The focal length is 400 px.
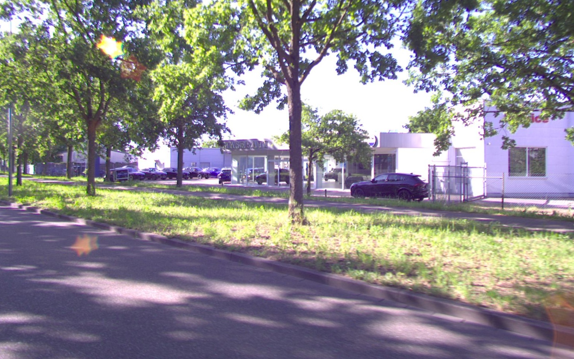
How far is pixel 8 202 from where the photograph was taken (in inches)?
662

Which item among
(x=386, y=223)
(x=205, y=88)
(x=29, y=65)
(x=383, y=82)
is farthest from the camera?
(x=29, y=65)

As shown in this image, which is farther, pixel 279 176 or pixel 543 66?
pixel 279 176

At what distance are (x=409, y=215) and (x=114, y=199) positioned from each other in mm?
12378

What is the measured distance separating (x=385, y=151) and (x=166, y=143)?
16628mm

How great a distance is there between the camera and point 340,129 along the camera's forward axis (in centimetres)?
1885

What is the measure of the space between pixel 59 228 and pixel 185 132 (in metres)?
18.2

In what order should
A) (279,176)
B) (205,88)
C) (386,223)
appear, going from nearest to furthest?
(386,223)
(205,88)
(279,176)

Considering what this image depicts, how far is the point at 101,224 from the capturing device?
407 inches

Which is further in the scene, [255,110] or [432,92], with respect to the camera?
[432,92]

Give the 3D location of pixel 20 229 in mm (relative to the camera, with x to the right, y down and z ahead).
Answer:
(-6585, 1198, 9985)

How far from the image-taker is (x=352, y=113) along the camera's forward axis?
20.4m

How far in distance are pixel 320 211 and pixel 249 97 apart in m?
4.35

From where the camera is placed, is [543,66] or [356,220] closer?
[356,220]

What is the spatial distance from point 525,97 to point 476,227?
755 cm

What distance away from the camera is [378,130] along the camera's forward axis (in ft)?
121

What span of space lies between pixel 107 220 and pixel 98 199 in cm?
627

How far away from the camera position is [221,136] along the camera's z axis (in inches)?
1067

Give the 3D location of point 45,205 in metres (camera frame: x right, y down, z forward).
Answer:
(-8.59, 0.90, 14.29)

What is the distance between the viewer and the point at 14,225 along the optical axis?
35.7ft

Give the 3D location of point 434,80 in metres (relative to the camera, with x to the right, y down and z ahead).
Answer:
(5.45, -3.55, 14.37)

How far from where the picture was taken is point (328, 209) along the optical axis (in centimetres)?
1172

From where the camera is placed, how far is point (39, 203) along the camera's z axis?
640 inches
